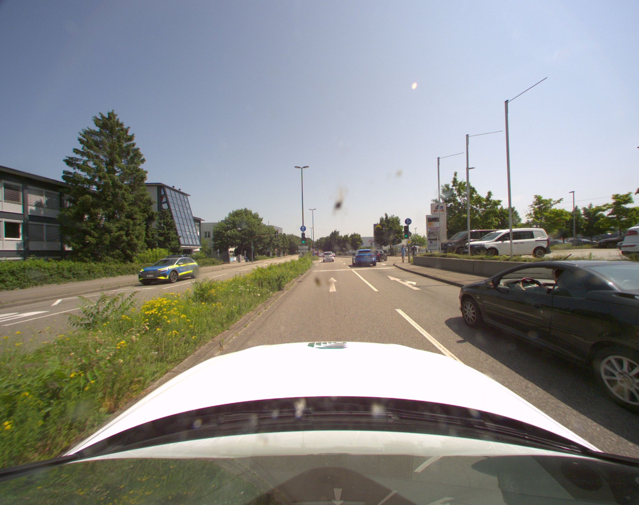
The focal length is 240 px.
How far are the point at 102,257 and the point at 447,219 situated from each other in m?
36.9

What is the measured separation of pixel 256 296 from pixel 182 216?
4316cm

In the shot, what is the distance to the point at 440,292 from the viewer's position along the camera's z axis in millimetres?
8318

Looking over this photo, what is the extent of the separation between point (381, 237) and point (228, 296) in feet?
143

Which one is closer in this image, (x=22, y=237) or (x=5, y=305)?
(x=5, y=305)

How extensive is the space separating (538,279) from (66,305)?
1368cm

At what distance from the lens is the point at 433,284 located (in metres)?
10.0

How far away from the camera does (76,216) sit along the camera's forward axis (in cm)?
2367

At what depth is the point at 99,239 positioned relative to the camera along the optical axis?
79.2 ft

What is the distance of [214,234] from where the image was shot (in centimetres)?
7225

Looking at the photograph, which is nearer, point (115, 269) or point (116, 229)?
point (115, 269)

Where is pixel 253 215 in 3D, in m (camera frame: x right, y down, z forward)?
(-21.81, -10.83, 73.69)

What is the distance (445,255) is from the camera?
52.3 ft

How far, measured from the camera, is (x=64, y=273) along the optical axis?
15171mm

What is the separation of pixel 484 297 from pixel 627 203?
135ft

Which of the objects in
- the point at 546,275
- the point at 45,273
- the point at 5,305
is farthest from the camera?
the point at 45,273

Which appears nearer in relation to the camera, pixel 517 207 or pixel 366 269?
pixel 366 269

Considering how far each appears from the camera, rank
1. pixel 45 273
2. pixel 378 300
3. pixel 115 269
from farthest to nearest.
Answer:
pixel 115 269
pixel 45 273
pixel 378 300

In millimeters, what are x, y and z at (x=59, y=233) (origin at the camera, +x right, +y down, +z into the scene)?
(-29511, -1963, 26711)

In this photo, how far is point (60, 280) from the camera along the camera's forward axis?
48.9 ft

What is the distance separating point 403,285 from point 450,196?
21.8 meters

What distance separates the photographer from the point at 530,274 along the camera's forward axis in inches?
164

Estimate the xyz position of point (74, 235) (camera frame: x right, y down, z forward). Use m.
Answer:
(-25.87, -1.55, 24.77)
